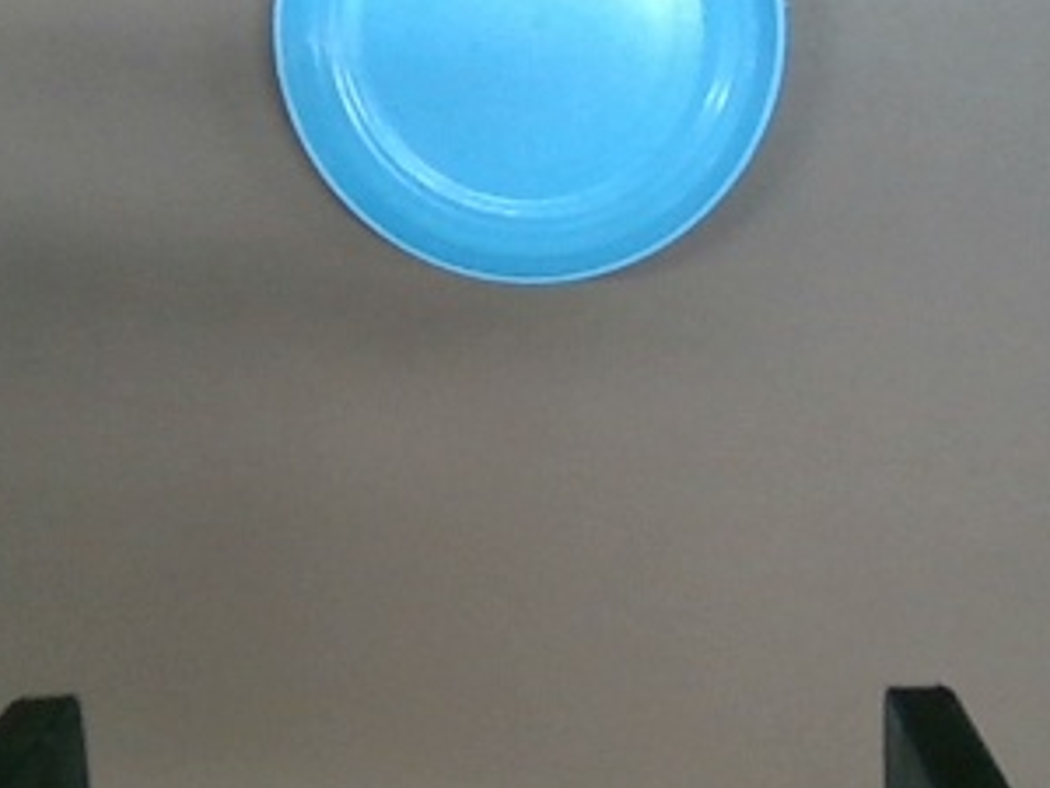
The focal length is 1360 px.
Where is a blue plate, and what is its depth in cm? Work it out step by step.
Location: (526, 26)
Edge pixels: (271, 29), (789, 29)
Span in the image = 789 - 271 = 518 px
Physical span: about 20.0 cm
Distance = focal length * physical span / span in the image = 1360 * 20.0 / 518 = 52.5 cm
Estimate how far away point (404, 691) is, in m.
0.599
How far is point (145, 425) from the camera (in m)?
0.580
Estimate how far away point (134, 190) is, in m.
0.562
